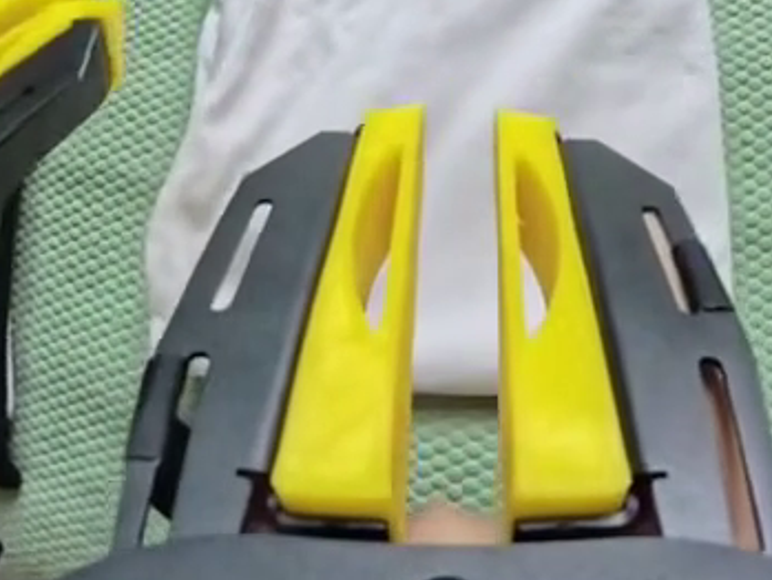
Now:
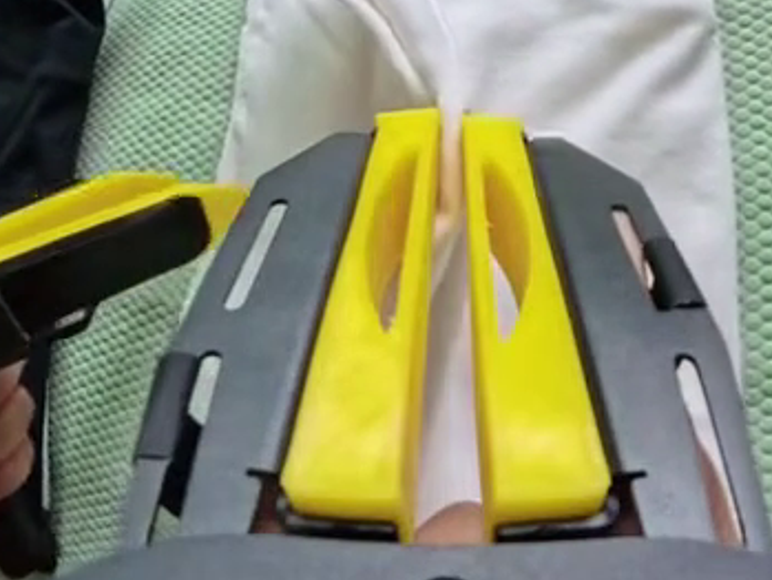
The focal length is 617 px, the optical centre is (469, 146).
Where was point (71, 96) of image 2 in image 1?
out of view
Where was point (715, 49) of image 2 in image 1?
out of view
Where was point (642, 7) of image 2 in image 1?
out of view
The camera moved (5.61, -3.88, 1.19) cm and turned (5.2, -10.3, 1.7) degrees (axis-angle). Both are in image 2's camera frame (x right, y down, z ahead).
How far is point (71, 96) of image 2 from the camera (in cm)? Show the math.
Match in image 1: out of view, so can't triangulate
Depth ≈ 34.9 cm
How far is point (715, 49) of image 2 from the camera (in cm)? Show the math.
Match in image 1: out of view, so can't triangulate
Depth ≈ 27.9 cm
